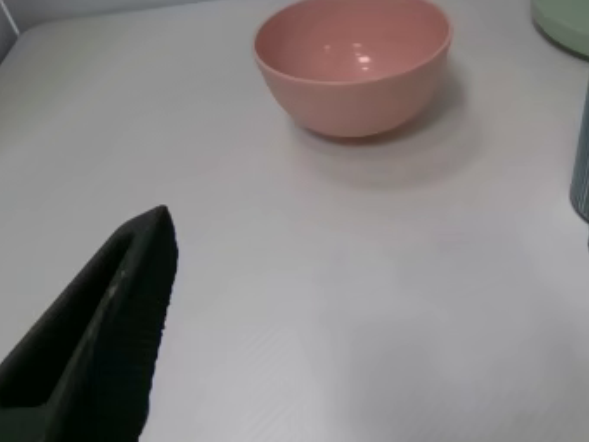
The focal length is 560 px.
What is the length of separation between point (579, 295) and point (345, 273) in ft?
0.443

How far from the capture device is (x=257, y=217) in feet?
1.272

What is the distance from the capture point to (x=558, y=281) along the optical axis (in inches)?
12.23

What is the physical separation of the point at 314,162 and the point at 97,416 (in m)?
0.352

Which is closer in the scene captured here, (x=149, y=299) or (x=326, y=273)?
(x=149, y=299)

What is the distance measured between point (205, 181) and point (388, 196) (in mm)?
138

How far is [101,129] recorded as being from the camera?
1.640ft

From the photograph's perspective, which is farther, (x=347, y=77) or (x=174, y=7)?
(x=174, y=7)

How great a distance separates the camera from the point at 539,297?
1.000ft

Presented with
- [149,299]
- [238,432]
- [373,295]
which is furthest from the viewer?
[373,295]

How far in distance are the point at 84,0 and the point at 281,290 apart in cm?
50.4

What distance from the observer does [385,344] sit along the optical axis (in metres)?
0.299

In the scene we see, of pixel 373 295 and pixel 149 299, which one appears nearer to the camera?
pixel 149 299

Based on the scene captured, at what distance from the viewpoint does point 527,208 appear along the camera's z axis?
356 millimetres

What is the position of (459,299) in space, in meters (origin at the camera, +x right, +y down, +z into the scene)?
(0.095, 0.045, 0.312)

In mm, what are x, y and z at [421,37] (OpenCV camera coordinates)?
(102, -146, 444)

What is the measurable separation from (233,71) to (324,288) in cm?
28.6

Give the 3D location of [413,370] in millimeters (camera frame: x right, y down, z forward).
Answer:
(62, 78, 284)

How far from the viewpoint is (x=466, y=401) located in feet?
0.878

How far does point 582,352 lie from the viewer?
0.276 m

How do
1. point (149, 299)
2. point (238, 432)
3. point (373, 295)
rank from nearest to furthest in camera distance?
point (149, 299), point (238, 432), point (373, 295)

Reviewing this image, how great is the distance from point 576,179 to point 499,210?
5.1 cm

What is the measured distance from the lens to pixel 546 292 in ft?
1.007
